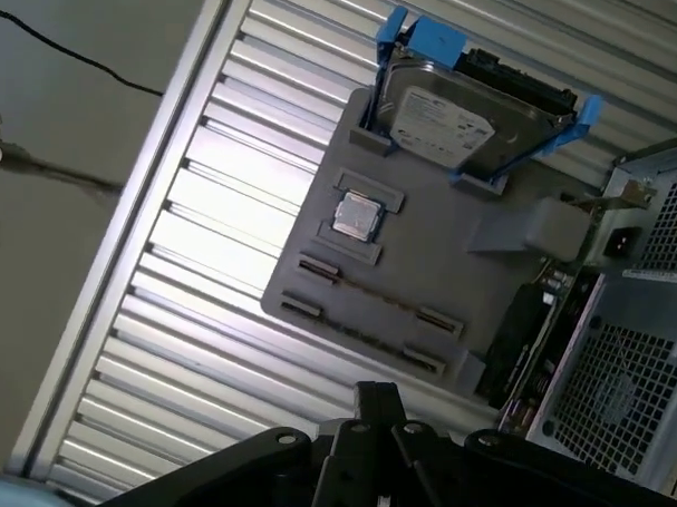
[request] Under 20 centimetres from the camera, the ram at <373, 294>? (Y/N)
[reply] N
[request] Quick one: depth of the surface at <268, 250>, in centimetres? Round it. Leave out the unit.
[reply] 38
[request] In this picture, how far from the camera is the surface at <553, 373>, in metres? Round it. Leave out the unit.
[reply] 0.33
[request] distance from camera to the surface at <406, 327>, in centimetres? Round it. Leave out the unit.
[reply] 37
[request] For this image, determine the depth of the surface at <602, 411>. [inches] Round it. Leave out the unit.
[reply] 10
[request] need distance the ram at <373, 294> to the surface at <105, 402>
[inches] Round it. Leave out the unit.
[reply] 10
